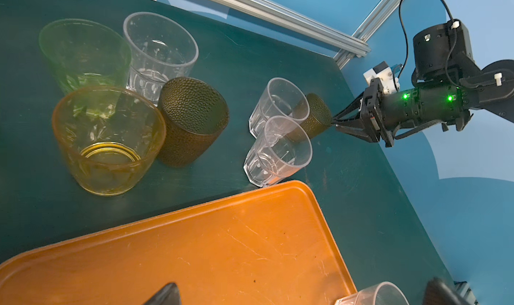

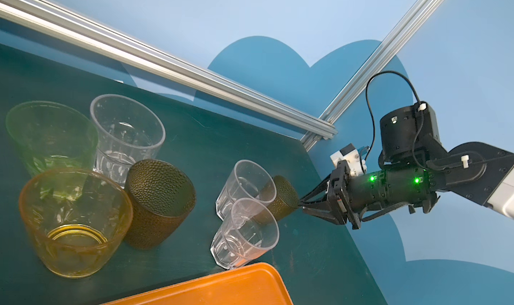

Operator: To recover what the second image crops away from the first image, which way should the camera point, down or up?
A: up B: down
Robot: B
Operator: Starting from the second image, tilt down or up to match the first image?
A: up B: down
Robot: B
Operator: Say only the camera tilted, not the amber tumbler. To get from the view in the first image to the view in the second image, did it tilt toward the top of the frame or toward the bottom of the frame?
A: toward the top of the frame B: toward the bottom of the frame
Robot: A
